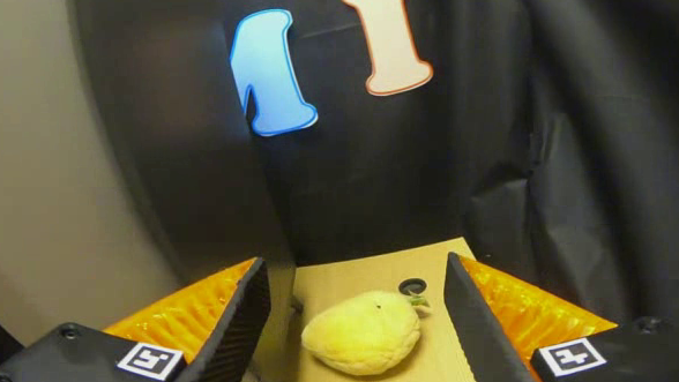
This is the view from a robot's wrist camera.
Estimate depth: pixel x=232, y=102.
50.9 centimetres
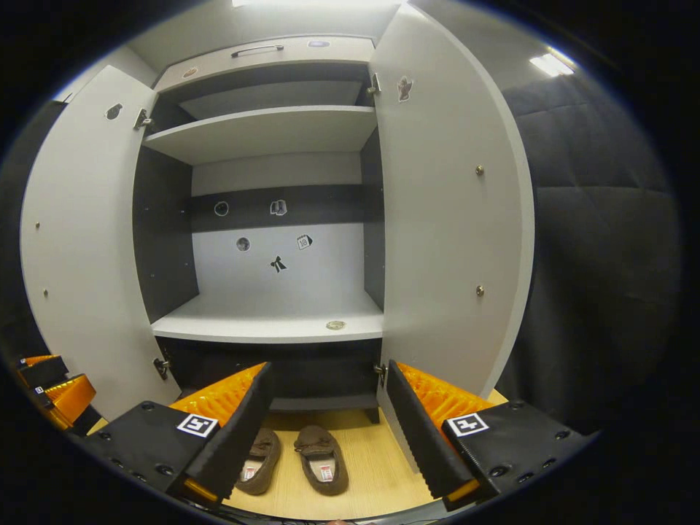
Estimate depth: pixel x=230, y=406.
8.1 centimetres
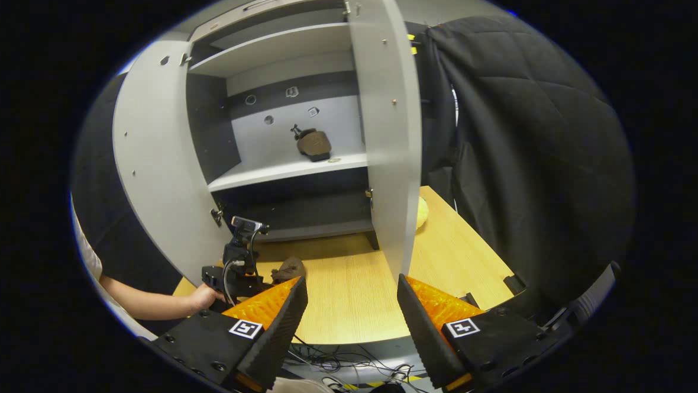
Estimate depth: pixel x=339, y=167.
44.1 centimetres
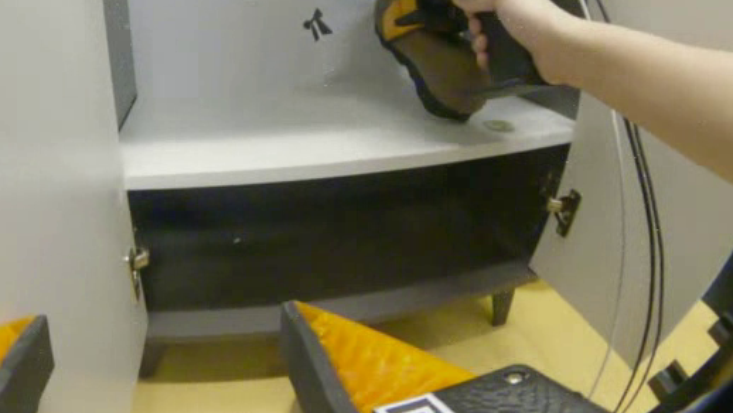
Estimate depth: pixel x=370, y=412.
10.3 centimetres
